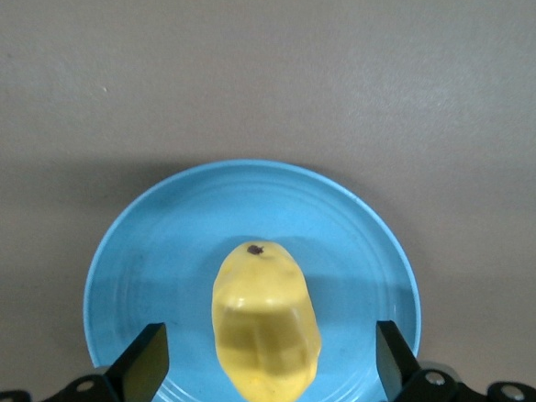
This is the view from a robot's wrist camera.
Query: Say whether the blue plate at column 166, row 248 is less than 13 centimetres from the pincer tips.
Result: Yep.
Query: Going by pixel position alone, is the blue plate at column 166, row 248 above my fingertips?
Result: Yep.
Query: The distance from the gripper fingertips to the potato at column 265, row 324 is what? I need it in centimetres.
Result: 0.5 centimetres.
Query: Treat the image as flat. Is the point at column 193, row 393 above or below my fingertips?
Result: Below.
